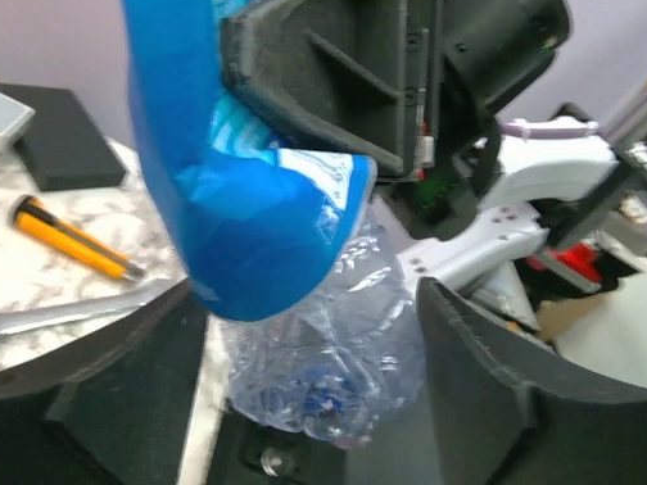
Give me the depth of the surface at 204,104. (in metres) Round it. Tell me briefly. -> From the viewpoint of this photo, the surface at 204,104 is 0.07 m away.
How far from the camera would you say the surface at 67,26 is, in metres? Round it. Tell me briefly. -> The depth of the surface at 67,26 is 0.63 m.
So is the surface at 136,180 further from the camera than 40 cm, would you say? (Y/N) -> Y
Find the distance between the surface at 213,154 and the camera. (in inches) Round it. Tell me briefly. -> The depth of the surface at 213,154 is 3 in.
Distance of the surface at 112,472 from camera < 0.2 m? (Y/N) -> Y
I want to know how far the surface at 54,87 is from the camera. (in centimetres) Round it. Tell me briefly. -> The camera is separated from the surface at 54,87 by 64 cm.
